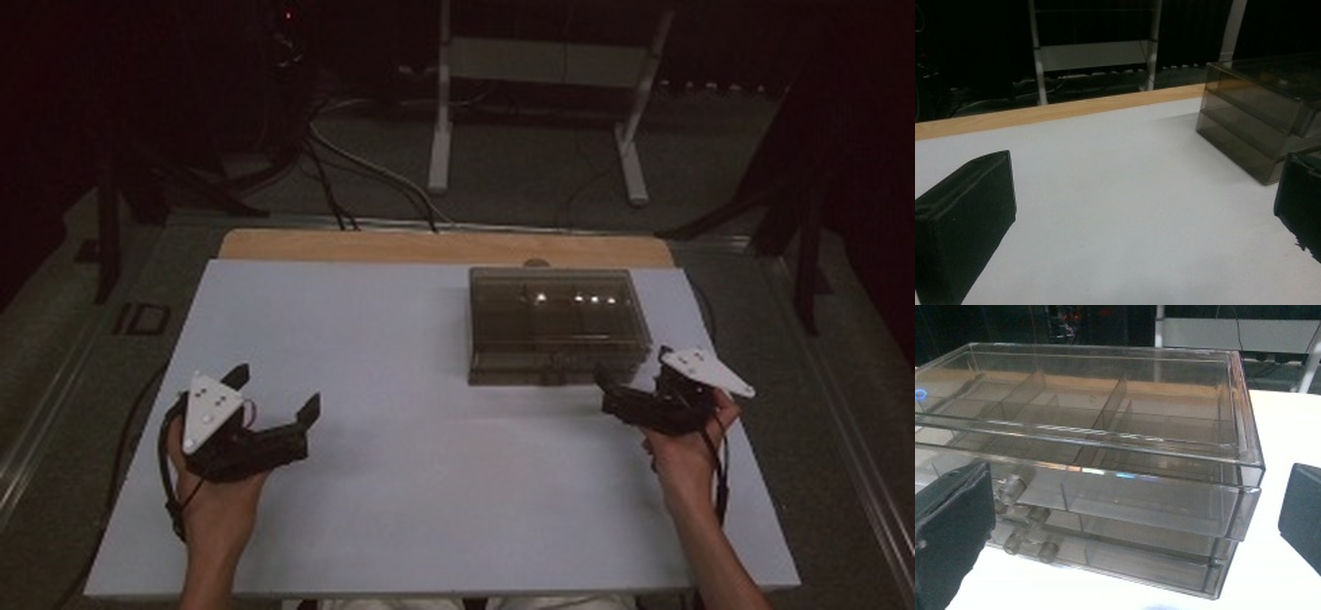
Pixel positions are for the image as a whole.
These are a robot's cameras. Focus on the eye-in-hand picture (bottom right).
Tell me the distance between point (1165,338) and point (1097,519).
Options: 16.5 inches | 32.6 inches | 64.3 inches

64.3 inches

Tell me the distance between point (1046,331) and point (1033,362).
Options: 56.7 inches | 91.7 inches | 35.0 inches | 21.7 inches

56.7 inches

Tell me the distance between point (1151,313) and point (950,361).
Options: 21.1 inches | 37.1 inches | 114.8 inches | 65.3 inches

65.3 inches

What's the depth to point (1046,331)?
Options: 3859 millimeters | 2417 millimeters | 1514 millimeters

1514 millimeters

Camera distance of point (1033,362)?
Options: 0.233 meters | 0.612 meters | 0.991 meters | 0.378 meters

0.233 meters

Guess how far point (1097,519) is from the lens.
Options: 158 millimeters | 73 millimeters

158 millimeters

